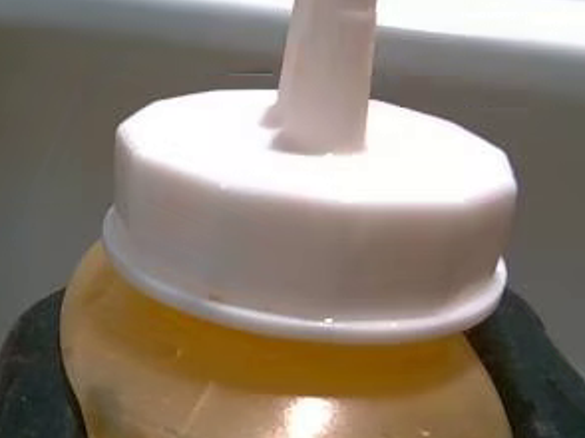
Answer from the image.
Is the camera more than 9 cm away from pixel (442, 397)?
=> No.
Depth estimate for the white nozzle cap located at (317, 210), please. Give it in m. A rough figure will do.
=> Looks like 0.06 m.
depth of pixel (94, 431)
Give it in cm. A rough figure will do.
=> 6 cm, roughly.
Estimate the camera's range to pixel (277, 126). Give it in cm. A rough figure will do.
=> The camera is 7 cm from pixel (277, 126).
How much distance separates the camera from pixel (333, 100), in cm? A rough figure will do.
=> Depth: 6 cm.
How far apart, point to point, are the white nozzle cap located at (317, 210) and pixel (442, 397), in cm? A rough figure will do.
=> It comes to 2 cm.
